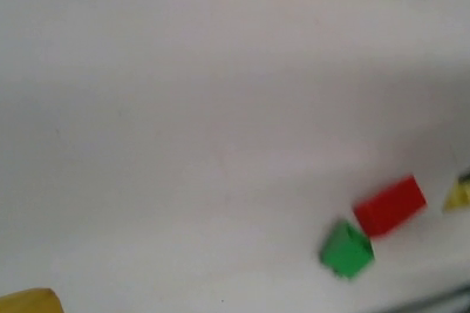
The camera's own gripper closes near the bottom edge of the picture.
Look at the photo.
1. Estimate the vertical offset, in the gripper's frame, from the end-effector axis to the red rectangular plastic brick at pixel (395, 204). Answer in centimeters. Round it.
down 15 cm
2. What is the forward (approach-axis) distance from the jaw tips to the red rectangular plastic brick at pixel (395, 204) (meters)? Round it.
approx. 0.27 m
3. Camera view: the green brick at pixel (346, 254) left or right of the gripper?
right
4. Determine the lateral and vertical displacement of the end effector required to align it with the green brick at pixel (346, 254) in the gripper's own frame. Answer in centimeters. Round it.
right 4 cm; down 17 cm
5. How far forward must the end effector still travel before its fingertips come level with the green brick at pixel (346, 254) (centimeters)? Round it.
approx. 22 cm
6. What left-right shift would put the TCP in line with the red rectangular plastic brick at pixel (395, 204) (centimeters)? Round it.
right 9 cm
